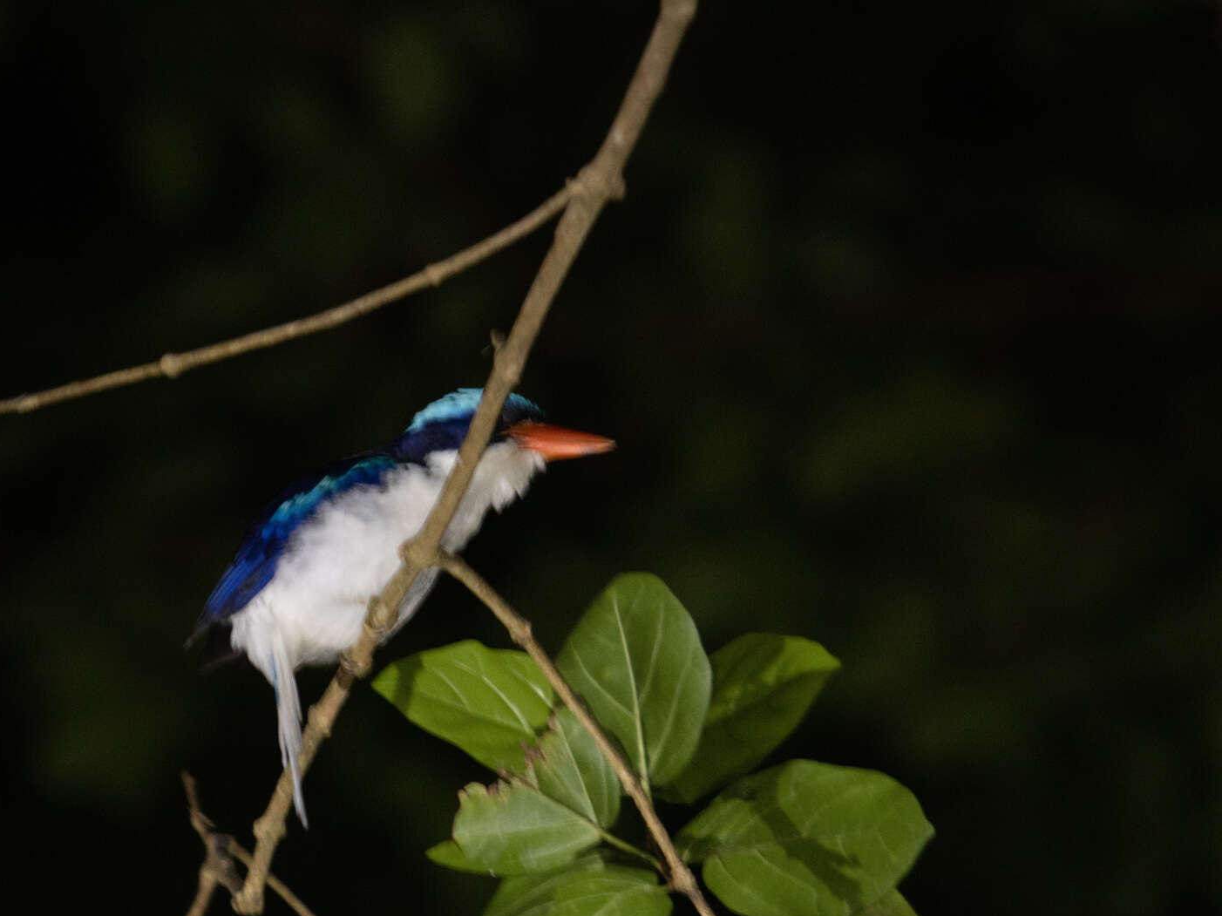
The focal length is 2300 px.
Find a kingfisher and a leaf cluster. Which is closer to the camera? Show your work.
Kingfisher: at (362, 543), depth ≈ 103.1 cm
Leaf cluster: at (733, 837), depth ≈ 78.7 cm
Compare the depths: 78.7 < 103.1
Closer to the camera: leaf cluster
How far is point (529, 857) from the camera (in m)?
0.803
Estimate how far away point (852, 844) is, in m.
0.766
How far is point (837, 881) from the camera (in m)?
0.765
